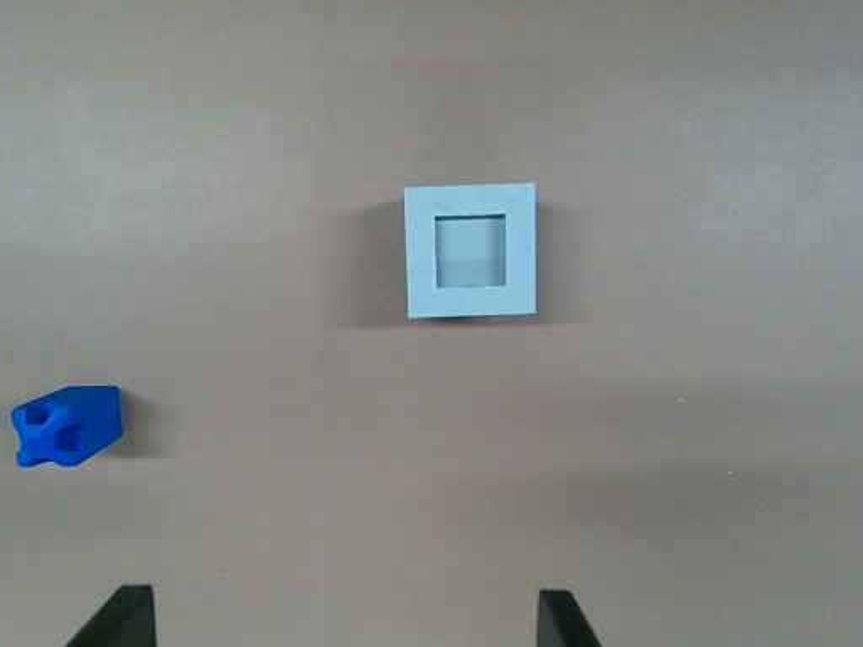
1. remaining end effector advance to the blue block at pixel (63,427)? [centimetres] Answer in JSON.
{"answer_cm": 31.3}
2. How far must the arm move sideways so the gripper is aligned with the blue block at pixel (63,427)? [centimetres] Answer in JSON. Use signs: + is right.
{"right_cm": -23.6}
